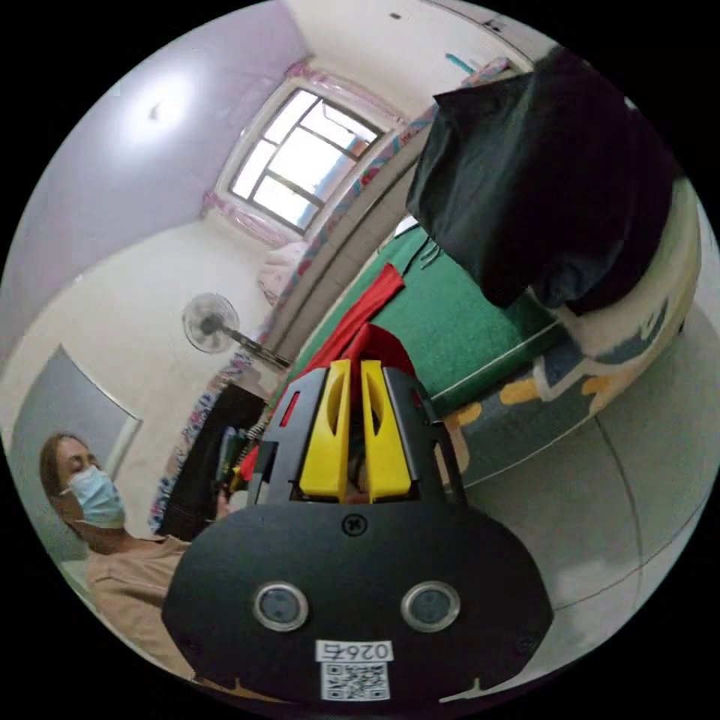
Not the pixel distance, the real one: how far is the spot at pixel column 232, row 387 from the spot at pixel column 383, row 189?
approx. 2.12 meters
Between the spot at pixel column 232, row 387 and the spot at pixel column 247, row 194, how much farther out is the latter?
approx. 0.93 meters
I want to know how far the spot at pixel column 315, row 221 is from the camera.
approx. 3.14 meters
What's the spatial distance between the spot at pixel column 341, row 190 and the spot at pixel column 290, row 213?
approx. 1.02 meters
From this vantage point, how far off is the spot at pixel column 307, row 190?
approx. 2.78 meters
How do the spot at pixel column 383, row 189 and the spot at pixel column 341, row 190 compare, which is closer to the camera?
the spot at pixel column 383, row 189
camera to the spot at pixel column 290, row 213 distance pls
approx. 3.04 meters
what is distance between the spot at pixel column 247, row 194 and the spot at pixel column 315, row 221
approx. 1.46 meters
